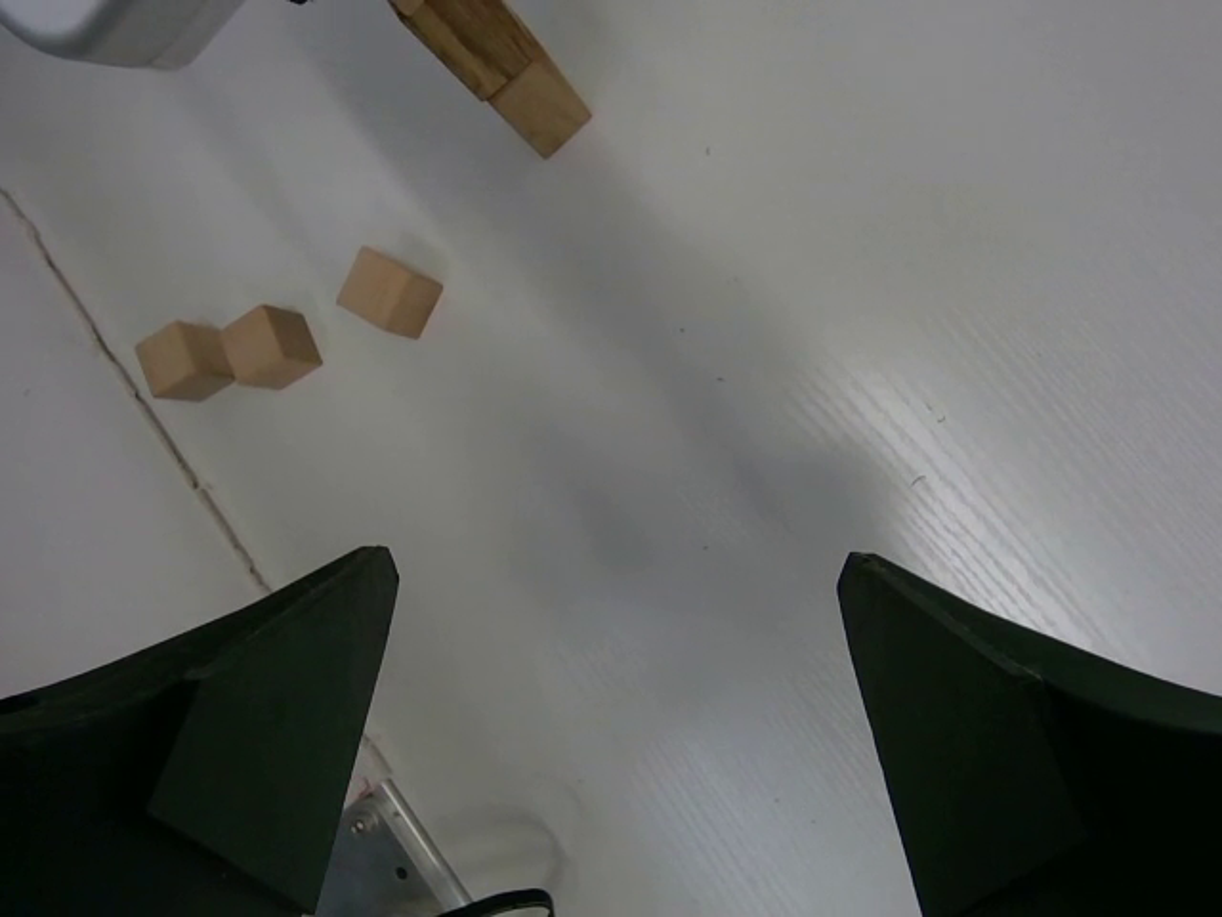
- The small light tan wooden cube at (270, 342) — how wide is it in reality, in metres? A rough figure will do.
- 0.04 metres
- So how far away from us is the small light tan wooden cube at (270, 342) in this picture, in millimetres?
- 355 millimetres
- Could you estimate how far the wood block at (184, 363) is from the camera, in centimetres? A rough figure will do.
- 37 centimetres
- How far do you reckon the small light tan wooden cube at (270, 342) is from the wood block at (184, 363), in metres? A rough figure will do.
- 0.05 metres
